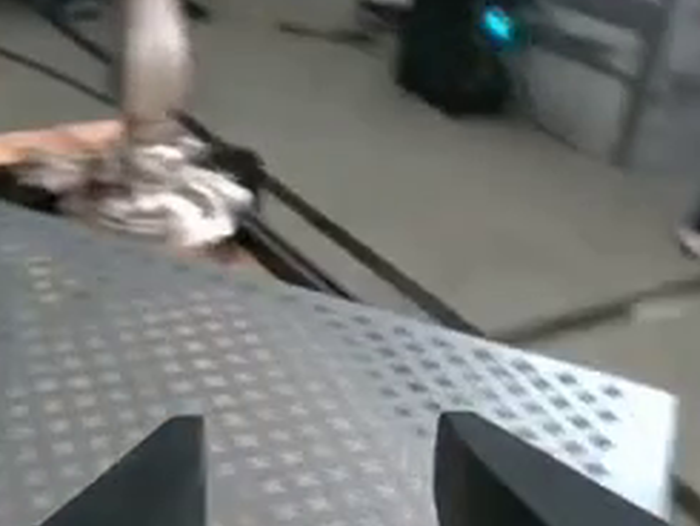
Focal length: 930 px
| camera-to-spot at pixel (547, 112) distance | 12 ft. |
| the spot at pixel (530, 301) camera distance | 8 ft. |
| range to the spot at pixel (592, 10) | 11 ft. |
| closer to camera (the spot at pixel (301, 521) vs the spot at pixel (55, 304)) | The spot at pixel (301, 521). |
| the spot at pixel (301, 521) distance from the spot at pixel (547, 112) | 11 ft. |
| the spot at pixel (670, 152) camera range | 12 ft. |
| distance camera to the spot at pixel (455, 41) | 12 ft. |
